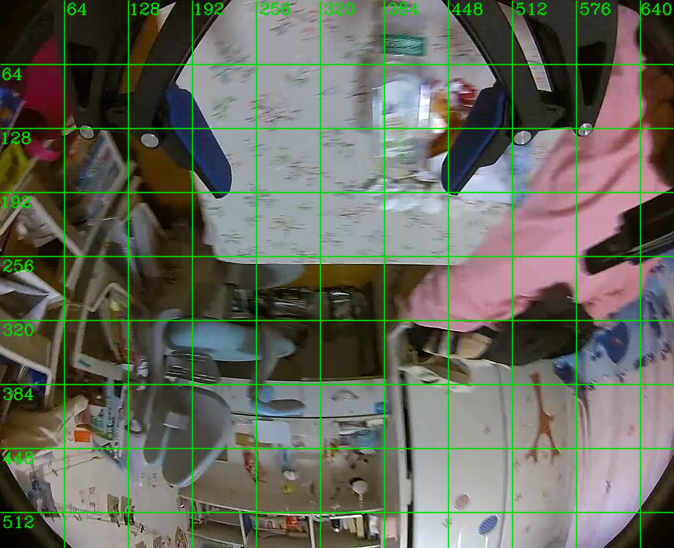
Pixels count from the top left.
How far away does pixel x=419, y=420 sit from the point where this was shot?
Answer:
About 102.3 centimeters from the camera.
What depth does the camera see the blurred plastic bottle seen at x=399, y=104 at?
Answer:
Estimated at 20.2 centimeters.
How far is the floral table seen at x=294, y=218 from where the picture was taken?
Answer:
Close to 39.5 centimeters.
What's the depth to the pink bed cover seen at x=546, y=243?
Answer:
I'd estimate 37.8 centimeters.
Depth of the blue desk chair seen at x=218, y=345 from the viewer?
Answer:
Roughly 60.9 centimeters from the viewpoint.
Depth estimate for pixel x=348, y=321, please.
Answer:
About 153.6 centimeters.
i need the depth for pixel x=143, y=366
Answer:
69.2 centimeters from the camera.
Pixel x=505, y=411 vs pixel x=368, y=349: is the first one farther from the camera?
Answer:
No
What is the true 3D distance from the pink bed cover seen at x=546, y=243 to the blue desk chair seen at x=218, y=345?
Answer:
I'd say 79.5 centimeters.
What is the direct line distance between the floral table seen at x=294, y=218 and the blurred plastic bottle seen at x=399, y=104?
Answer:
The distance is about 24.2 centimeters.
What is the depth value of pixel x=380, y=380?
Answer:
About 115.3 centimeters from the camera.
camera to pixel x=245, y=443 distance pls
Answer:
It's 132.3 centimeters away.
